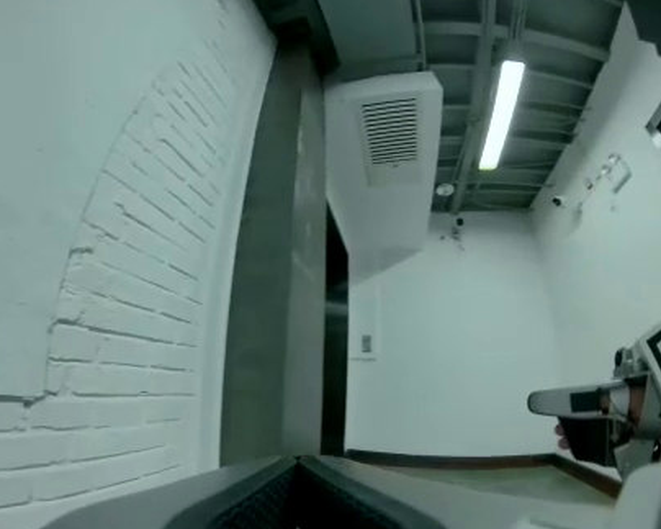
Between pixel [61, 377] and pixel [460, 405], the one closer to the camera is pixel [61, 377].
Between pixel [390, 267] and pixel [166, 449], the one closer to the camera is pixel [166, 449].
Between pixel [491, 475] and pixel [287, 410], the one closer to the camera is pixel [287, 410].
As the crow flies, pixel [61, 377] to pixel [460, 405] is 3.22 m.
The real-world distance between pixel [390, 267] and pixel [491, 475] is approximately 2.69 m.
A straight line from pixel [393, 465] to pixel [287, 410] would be 2.64 m long.
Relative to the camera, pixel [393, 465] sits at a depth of 2.21 m.
